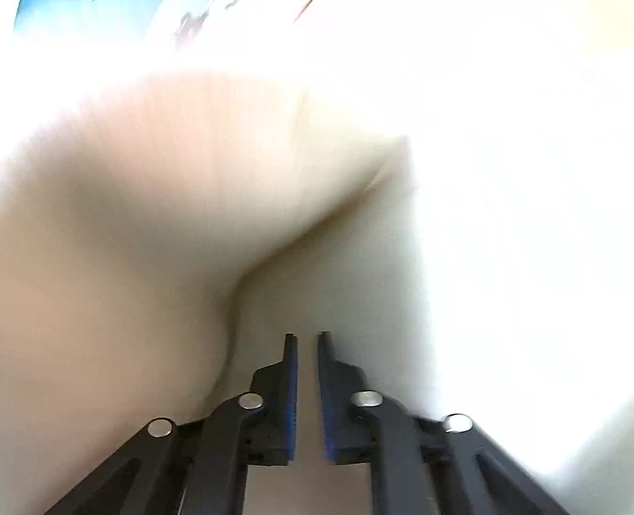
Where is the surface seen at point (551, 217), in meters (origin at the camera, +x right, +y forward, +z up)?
(0.088, 0.083, 0.016)

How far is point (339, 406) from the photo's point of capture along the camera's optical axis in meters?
0.076

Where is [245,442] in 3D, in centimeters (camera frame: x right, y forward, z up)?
(-1.8, 6.2, -4.7)

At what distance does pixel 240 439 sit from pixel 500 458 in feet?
0.215

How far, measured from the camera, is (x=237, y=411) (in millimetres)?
68

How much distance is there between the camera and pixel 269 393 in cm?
8.1

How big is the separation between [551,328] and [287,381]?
0.093 meters

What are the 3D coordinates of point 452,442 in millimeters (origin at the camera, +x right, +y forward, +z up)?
(34, 55, -45)

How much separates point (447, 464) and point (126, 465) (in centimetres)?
7.7

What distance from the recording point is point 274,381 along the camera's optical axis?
8.7 centimetres

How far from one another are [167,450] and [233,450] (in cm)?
1.7

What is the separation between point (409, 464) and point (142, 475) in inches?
2.31

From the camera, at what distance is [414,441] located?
0.183ft

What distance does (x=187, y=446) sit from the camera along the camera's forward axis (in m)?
0.059

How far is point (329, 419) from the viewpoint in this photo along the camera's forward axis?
0.236 feet

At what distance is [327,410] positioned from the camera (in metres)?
0.075

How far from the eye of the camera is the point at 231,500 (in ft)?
0.130
